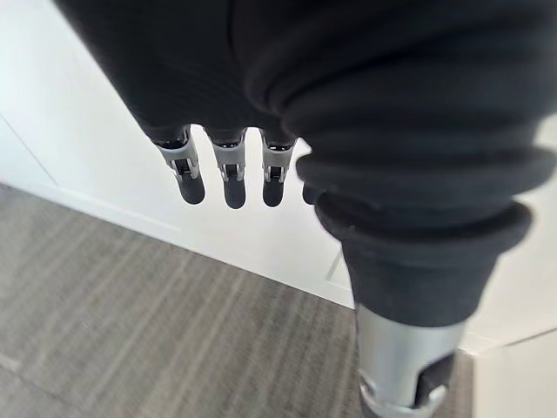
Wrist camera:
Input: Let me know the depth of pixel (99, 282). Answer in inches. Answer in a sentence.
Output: The range from the camera to pixel (99, 282) is 23.9 inches.
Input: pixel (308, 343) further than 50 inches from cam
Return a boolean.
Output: False
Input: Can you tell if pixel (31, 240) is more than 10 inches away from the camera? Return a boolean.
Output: True
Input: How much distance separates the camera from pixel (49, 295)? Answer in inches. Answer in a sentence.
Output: The depth of pixel (49, 295) is 23.1 inches.
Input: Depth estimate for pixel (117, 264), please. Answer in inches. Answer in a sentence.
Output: The range from the camera to pixel (117, 264) is 25.0 inches.
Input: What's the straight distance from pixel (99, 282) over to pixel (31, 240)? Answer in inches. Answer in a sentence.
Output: The distance of pixel (99, 282) from pixel (31, 240) is about 9.6 inches.
